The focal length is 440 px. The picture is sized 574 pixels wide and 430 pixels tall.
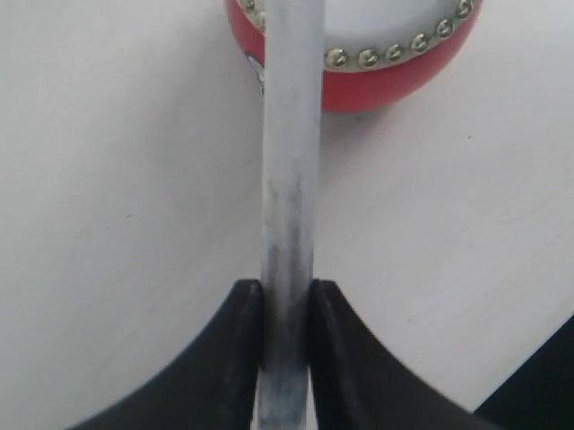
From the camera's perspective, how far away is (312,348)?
0.345ft

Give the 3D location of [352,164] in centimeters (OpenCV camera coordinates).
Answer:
(4.5, -2.1, 29.7)

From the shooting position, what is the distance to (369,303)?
292 millimetres

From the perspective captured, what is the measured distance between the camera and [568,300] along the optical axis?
0.281m

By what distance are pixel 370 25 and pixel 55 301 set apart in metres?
0.274

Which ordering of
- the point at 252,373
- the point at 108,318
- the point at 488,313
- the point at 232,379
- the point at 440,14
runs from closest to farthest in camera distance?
1. the point at 232,379
2. the point at 252,373
3. the point at 440,14
4. the point at 488,313
5. the point at 108,318

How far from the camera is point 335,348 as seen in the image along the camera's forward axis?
0.082 metres

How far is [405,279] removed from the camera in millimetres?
290

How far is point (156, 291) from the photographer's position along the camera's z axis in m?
0.306

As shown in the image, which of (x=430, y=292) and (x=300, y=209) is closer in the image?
(x=300, y=209)

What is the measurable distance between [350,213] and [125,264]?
160 mm

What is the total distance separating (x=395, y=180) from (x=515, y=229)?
0.081 metres

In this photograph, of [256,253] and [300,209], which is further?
[256,253]

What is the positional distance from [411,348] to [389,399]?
0.793ft

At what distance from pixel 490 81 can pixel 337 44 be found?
0.477ft

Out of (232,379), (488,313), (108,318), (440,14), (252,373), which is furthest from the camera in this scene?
(108,318)

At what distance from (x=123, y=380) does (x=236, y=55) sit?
0.779ft

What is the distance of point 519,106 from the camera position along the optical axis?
28.8 cm

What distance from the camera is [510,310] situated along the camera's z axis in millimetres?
284

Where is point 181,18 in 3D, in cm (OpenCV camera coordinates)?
(-7.3, -12.5, 31.3)

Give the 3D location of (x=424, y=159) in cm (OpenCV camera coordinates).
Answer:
(9.2, -2.3, 29.2)

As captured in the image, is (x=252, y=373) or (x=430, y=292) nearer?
(x=252, y=373)

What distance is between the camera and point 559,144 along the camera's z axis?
285 millimetres
